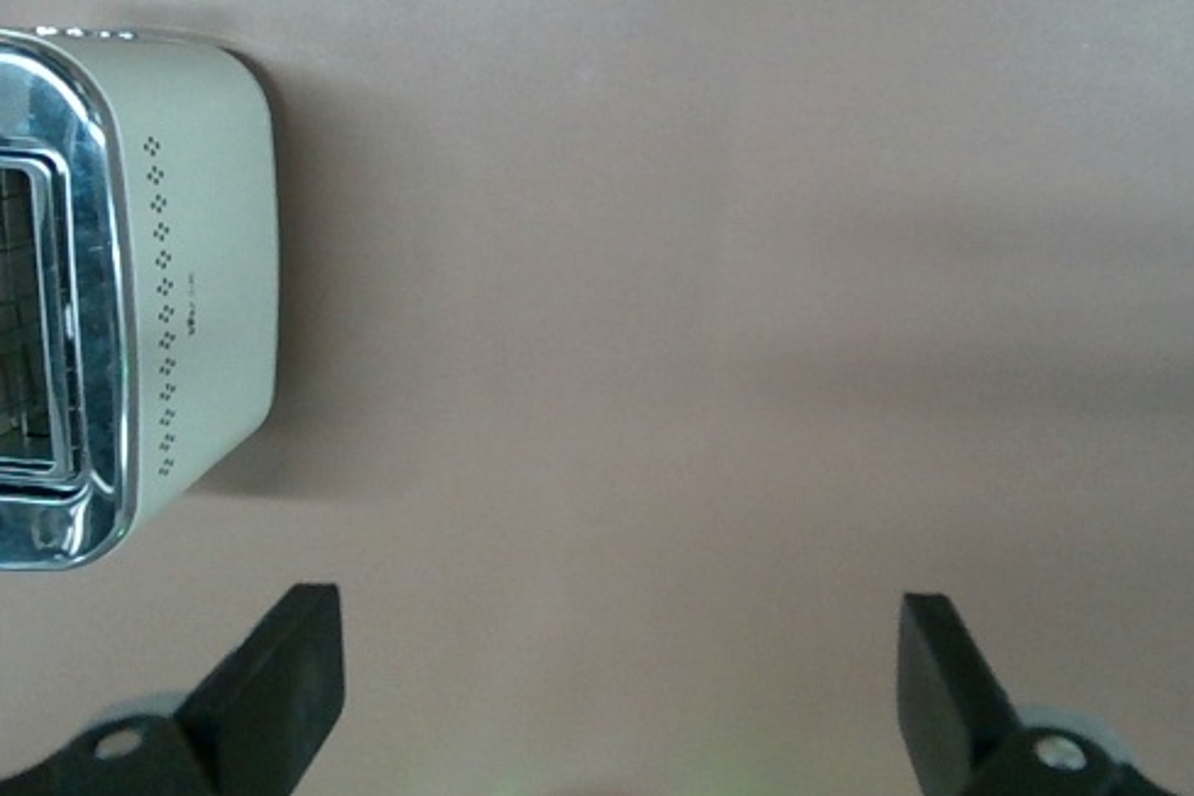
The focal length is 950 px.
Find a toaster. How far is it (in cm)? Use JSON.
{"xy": [84, 184], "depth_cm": 40.3}
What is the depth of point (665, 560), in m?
0.63
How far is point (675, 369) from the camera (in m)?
0.60
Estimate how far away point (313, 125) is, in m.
0.57
